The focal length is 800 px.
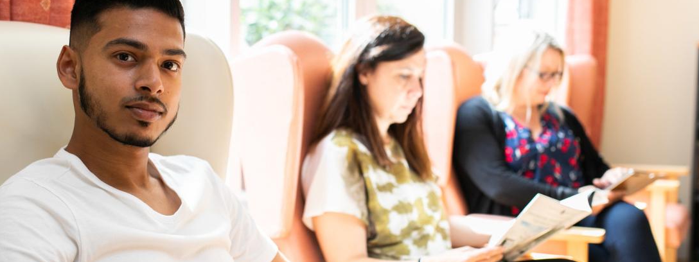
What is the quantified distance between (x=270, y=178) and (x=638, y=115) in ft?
10.6

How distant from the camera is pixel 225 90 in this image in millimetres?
1355

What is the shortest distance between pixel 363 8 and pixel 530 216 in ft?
5.13

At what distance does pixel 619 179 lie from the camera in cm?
253

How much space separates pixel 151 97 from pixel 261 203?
0.68 metres

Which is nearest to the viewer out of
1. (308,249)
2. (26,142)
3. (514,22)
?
(26,142)

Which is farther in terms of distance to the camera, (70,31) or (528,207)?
(528,207)

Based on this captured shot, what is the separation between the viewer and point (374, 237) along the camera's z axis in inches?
69.4

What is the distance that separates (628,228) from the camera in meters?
2.33

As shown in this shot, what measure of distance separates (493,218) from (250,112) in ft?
2.97

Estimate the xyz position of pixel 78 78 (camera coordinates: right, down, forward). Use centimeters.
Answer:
(-33, -6, 99)

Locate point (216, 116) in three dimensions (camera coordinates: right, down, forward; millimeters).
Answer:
(-220, -24, 1334)

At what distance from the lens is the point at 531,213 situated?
58.8 inches

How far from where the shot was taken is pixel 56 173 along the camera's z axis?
965 mm

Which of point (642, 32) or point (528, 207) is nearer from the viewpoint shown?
point (528, 207)

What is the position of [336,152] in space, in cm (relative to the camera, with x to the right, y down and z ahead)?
(-3, 5, 170)

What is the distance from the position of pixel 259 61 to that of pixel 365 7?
1322mm

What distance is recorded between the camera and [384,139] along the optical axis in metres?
1.87

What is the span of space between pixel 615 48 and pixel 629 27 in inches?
5.1

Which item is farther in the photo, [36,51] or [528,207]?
[528,207]

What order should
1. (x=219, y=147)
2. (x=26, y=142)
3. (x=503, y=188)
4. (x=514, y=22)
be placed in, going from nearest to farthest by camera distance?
(x=26, y=142)
(x=219, y=147)
(x=503, y=188)
(x=514, y=22)

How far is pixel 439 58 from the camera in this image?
2374 millimetres

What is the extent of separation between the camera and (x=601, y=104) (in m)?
4.10
